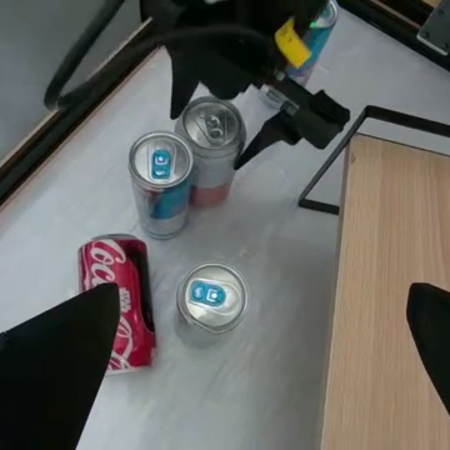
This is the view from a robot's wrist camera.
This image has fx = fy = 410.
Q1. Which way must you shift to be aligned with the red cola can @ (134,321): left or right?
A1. Left.

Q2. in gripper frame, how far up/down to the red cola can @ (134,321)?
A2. Down by 13.8 cm.

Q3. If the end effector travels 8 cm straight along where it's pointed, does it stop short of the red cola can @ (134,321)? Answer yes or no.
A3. Yes.

